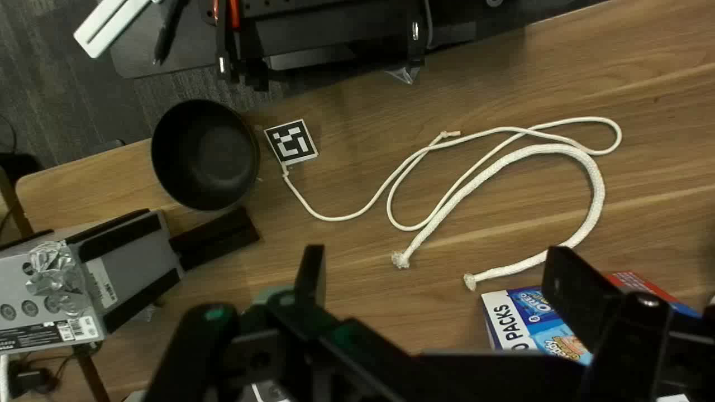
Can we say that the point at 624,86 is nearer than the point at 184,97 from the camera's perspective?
Yes

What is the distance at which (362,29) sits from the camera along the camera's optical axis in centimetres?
51.0

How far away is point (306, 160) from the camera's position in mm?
673

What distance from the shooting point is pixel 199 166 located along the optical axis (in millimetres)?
698

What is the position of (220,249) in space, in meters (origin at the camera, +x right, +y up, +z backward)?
(-0.244, -0.082, -0.716)

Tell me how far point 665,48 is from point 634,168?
16.7 cm

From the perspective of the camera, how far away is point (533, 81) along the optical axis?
596 mm

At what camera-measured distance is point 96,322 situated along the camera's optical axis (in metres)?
0.534

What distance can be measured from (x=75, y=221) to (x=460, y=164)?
0.698 m

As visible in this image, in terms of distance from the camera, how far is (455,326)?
2.321ft

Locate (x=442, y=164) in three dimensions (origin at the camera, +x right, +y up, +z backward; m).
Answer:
(0.129, 0.061, -0.644)

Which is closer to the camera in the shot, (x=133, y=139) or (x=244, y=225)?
(x=244, y=225)

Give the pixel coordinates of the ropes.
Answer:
[535, 150]

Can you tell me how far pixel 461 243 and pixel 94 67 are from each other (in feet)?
5.210

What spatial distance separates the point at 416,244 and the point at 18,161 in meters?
1.783

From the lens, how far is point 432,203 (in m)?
0.662

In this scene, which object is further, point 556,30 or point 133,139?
point 133,139

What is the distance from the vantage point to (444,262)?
68.3 cm
